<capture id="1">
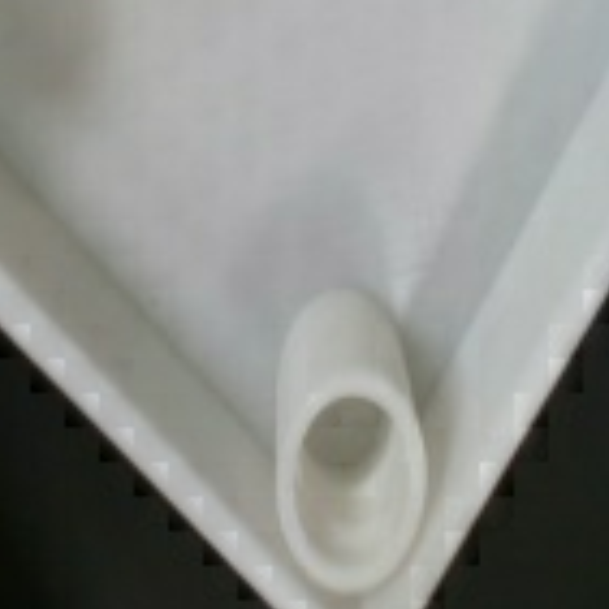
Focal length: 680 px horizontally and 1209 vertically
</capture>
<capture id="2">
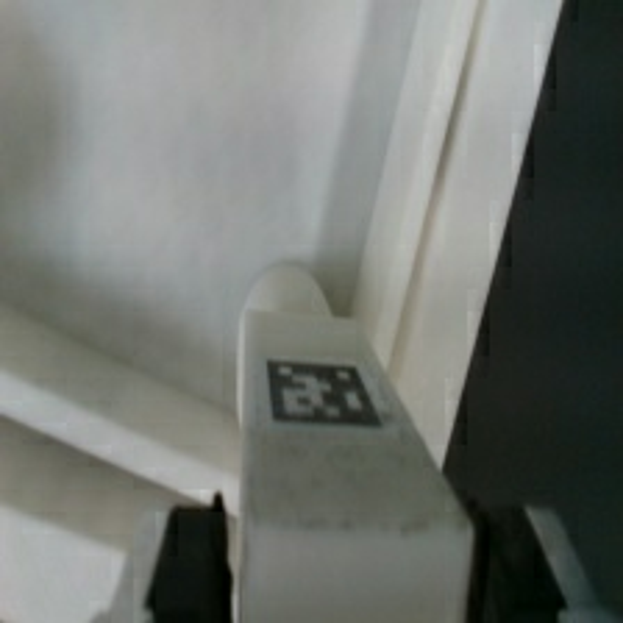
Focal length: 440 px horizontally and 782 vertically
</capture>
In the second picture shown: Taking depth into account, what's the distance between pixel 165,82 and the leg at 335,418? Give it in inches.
3.5 inches.
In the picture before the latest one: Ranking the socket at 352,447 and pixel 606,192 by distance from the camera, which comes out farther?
The socket at 352,447.
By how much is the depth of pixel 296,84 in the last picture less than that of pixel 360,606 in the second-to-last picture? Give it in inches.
1.0 inches.
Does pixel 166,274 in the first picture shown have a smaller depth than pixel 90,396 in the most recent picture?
No.
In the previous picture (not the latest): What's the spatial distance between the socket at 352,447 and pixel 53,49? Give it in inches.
3.5 inches.
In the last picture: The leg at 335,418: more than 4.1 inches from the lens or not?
No.
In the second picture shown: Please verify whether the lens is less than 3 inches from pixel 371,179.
No.
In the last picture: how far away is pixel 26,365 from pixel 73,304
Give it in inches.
0.8 inches.
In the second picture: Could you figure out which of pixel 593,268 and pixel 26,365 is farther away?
Pixel 593,268.
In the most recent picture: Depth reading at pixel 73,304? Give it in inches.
5.4 inches.
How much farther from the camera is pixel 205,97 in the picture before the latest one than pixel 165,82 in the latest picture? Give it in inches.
0.9 inches.
